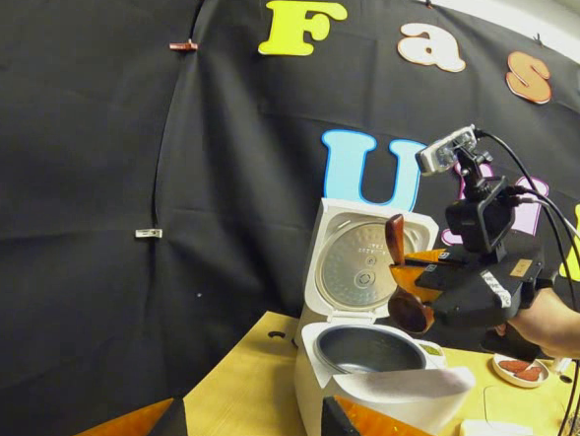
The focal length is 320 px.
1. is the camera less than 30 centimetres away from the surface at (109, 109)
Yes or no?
No
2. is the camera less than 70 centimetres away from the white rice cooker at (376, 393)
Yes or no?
Yes
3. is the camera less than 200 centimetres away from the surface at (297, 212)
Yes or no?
Yes
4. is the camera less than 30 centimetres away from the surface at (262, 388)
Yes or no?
No
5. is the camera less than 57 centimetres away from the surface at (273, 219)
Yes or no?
No
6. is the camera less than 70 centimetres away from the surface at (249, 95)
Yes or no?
No
